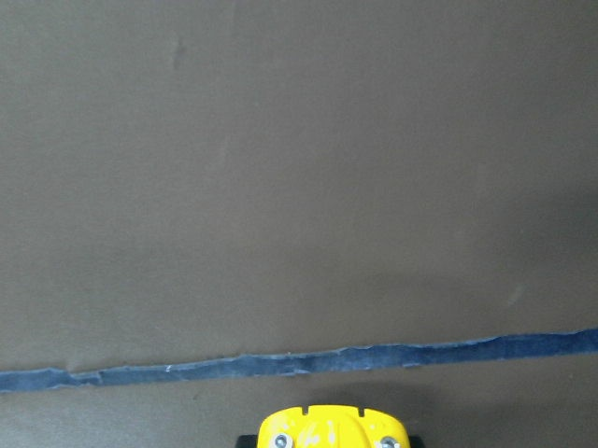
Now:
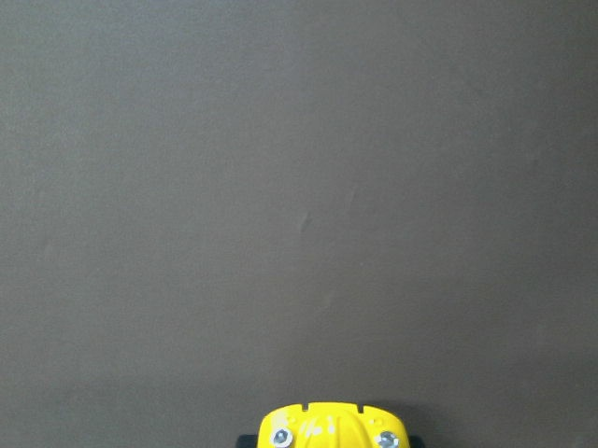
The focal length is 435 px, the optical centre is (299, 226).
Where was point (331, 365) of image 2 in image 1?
[239, 258]
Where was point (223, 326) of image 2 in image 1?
[119, 227]
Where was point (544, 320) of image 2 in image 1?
[472, 195]
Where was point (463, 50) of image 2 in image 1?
out of view
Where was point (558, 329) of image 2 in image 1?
[488, 204]
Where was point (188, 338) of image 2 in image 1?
[84, 242]
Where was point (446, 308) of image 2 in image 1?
[361, 190]
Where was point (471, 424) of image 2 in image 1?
[391, 306]
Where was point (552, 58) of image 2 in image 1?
out of view
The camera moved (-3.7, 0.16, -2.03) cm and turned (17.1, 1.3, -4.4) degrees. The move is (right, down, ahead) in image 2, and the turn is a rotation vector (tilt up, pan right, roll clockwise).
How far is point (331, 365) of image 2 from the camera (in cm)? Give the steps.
Match in image 1: (239, 258)
Lens distortion: small
Corrected for the turn = (239, 258) rotated by (-17.1, -1.3, 4.4) degrees = (217, 390)
Parallax in x = 217 - 331 = -114 px
Pixels from centre = 217 - 299 = -82 px
Depth = (focal length * move right - pixels from centre * move ahead) / parallax = (435 * (-3.7) - (-82) * (-2.03)) / (-114) = (-1609.5 - 166.46) / (-114) = -1775.96 / (-114) = 15.6 cm
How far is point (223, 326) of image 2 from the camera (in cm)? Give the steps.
Match in image 1: (119, 227)
Lens distortion: small
Corrected for the turn = (119, 227) rotated by (-17.1, -1.3, 4.4) degrees = (95, 346)
Parallax in x = 95 - 223 = -128 px
Pixels from centre = 95 - 299 = -204 px
Depth = (focal length * move right - pixels from centre * move ahead) / parallax = (435 * (-3.7) - (-204) * (-2.03)) / (-128) = (-1609.5 - 414.12) / (-128) = -2023.62 / (-128) = 15.8 cm
